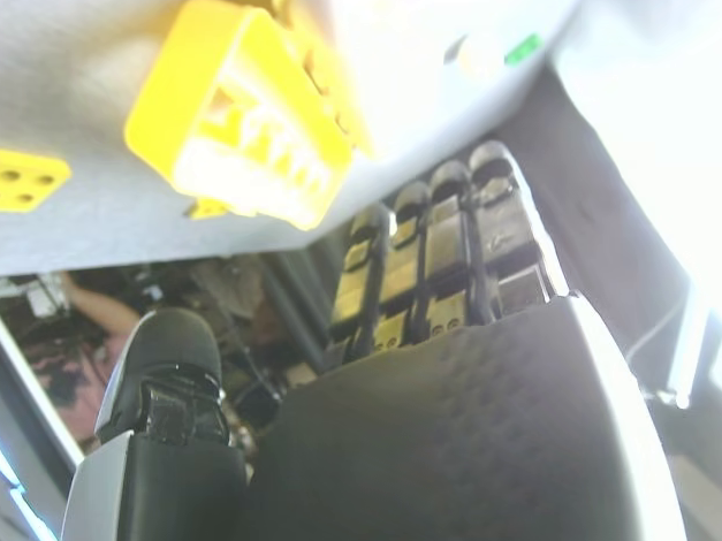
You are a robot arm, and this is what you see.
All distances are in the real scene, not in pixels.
Measured point to point, point <335, 105> and point <113, 76> are 13 centimetres apart.
The range from the camera to point <24, 202> is 23 centimetres.
Point <96, 149> has a depth from the camera of 24 centimetres.
Point <96, 149> lies at a distance from point <149, 115> of about 8 centimetres.
Seen from the camera, point <149, 115> lies at a depth of 18 centimetres.
A straight line from point <697, 76> to point <24, 202> would be 59 centimetres long.
